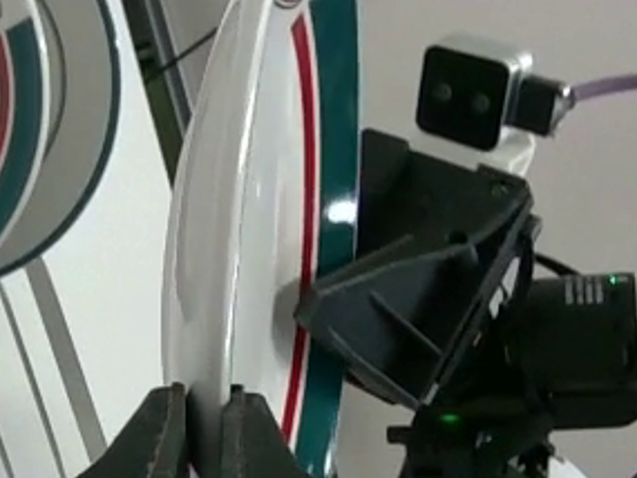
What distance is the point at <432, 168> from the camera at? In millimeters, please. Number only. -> 371
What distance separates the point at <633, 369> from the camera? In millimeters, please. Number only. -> 400
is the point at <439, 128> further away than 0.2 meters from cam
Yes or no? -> yes
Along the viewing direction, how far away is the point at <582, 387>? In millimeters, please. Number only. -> 411
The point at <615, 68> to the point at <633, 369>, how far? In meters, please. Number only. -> 0.583
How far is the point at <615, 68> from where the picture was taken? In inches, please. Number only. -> 36.0
